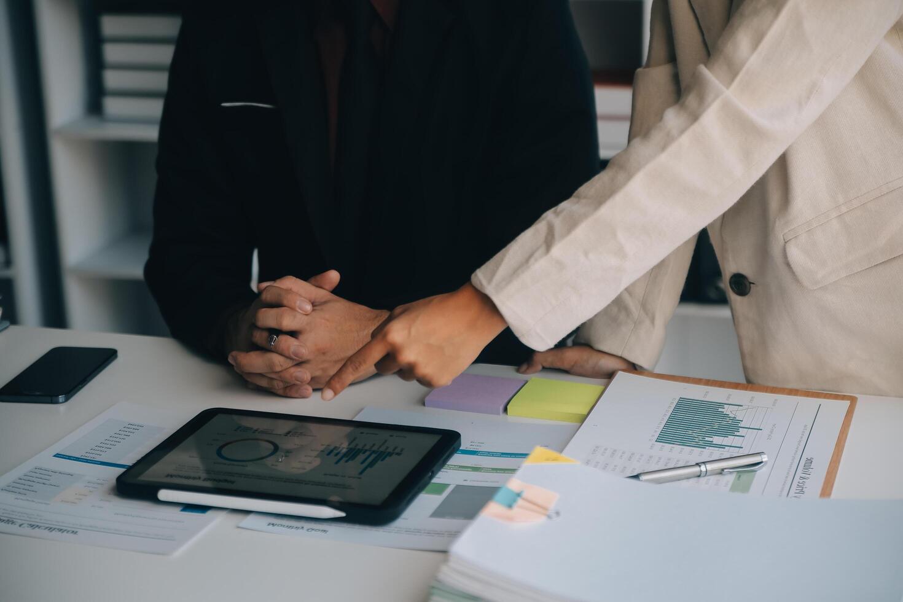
* **camera range to the black tablet:** 4.0 ft.
* **longest side of the silver pen:** 0.4 ft.
* **the black tablet at (293, 465) distance from the green sticky note at (555, 400):** 0.9 ft.
* **distant one of the printed document at (447, 486), the purple sticky note at (476, 394):** The purple sticky note.
